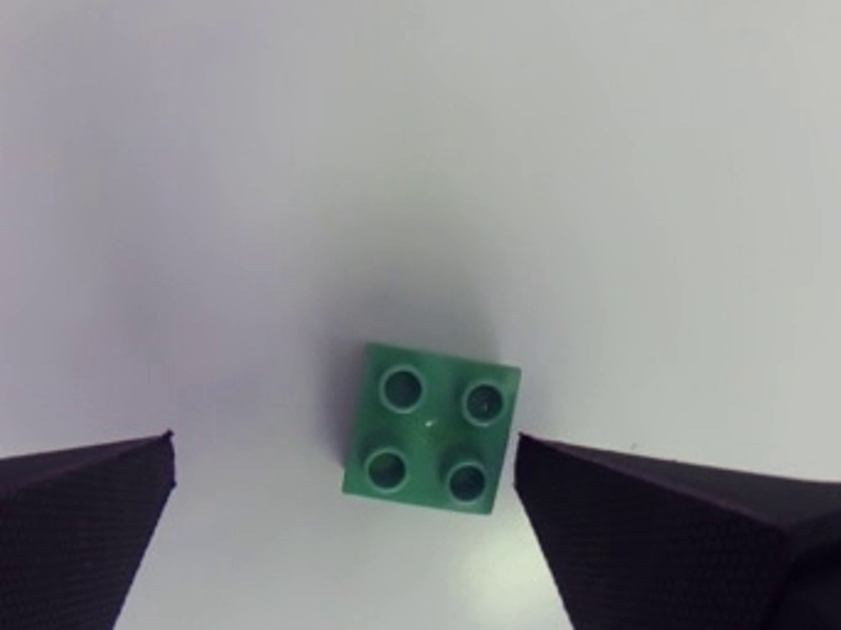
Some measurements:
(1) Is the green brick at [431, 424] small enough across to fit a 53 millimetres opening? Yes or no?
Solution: Yes.
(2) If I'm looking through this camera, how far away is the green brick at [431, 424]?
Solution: I'd say 0.116 metres.
